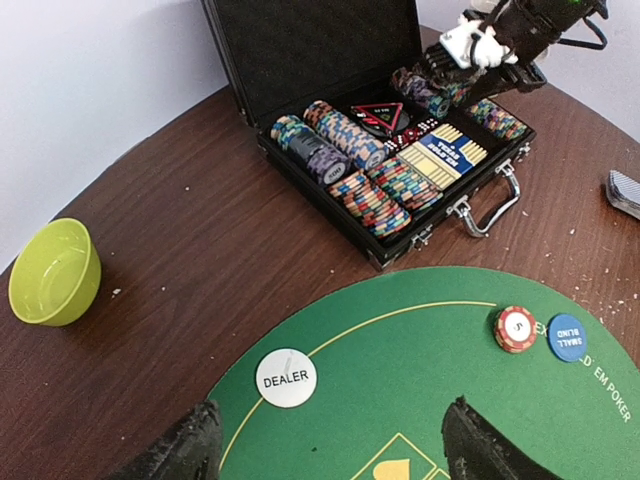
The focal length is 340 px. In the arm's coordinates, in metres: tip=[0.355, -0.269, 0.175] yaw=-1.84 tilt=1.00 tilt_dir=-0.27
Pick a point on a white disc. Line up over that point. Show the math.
White disc: at (285, 374)
Going straight down, the gripper lands at: (335, 433)
Offset right in the picture ≈ -0.039 m
Offset up in the picture ≈ 0.046 m
Picture right, in the arm's axes = (cos(yaw), sin(yaw)) = (cos(-1.84), sin(-1.84)) = (-0.266, -0.964)
Picture up, in the arm's axes = (-sin(yaw), cos(yaw)) = (0.964, -0.266)
Move = offset right × picture right + offset up × picture up = -0.039 × (-0.266, -0.964) + 0.046 × (0.964, -0.266) = (0.055, 0.025) m
New position = tip + move = (0.355, -0.269) + (0.055, 0.025) = (0.410, -0.244) m
Length of the move = √(0.055² + 0.025²) = 0.060 m
Already lined up (within 0.02 m)? 0.060 ≥ 0.02, so no
